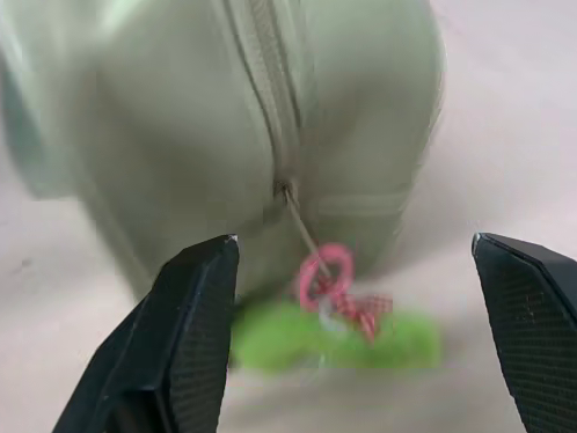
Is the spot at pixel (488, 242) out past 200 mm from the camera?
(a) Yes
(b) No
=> b
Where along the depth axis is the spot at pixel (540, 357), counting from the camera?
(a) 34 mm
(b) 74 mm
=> b
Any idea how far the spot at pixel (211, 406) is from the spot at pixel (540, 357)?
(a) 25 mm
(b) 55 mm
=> b
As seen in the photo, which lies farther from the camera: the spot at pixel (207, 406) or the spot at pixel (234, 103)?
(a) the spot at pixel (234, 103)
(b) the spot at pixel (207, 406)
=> a
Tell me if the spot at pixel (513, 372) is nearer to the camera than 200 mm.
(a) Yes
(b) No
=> a
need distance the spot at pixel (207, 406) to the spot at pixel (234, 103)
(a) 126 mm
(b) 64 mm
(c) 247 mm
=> b
